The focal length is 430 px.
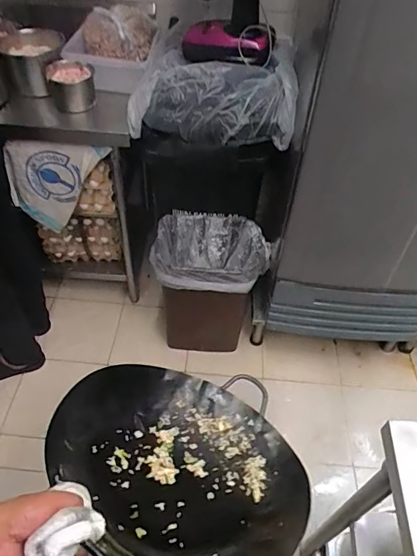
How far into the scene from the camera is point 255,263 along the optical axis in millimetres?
1383

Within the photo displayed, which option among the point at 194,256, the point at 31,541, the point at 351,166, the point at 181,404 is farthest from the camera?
the point at 194,256

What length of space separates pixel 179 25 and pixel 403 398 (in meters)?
1.54

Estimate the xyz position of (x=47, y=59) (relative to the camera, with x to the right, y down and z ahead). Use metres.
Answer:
(-0.472, -0.643, 1.261)

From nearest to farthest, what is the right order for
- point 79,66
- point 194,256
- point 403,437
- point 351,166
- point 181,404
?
point 403,437 < point 181,404 < point 351,166 < point 79,66 < point 194,256

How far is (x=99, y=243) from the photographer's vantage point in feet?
5.74

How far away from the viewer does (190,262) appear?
159.1 centimetres

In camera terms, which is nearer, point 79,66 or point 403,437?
point 403,437

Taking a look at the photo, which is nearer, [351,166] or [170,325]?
[351,166]

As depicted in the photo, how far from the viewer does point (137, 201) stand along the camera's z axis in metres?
1.53

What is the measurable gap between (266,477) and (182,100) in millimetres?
953

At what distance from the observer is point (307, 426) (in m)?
1.58

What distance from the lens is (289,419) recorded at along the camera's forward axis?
160.4 centimetres

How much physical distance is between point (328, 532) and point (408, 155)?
0.92 m

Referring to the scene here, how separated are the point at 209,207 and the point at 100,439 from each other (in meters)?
0.95

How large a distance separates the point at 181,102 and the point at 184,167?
0.726 ft

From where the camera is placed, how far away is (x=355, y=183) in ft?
3.57

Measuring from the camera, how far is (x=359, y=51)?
87.2 centimetres

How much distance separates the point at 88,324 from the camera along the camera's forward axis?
180.6 cm

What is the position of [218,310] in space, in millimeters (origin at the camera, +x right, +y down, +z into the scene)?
(41, 127, 1677)

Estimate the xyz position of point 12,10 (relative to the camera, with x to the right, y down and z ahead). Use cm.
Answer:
(-69.8, -95.3, 152.7)

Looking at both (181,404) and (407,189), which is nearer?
(181,404)

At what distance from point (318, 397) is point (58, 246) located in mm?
1188
